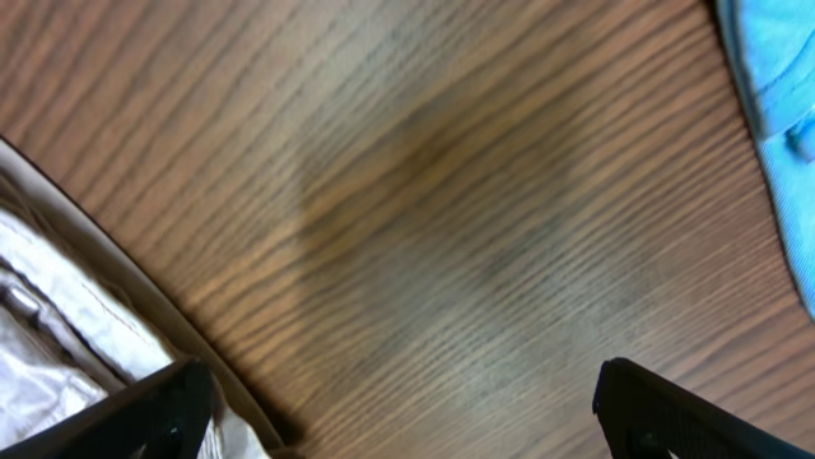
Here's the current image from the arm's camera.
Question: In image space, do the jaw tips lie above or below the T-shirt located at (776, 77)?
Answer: The jaw tips appear below the T-shirt located at (776, 77) in the image.

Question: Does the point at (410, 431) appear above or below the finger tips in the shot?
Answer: The point at (410, 431) appears below the finger tips in the shot.

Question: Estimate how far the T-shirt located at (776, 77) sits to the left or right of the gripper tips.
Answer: Probably 0.125 metres to the right.

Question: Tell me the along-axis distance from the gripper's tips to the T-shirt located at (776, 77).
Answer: Something like 0.076 metres.

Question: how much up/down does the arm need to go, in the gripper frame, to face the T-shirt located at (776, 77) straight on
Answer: Should be 0.060 metres up.

